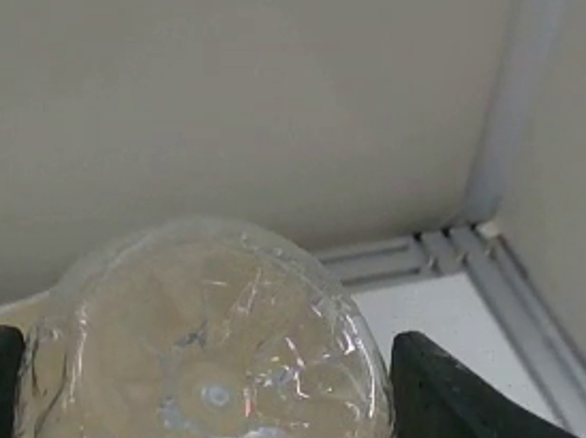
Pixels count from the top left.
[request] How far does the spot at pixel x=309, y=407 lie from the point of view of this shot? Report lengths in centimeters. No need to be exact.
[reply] 14 cm
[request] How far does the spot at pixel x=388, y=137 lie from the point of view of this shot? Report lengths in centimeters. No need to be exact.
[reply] 74 cm
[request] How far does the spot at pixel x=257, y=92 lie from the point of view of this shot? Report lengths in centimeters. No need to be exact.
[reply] 66 cm
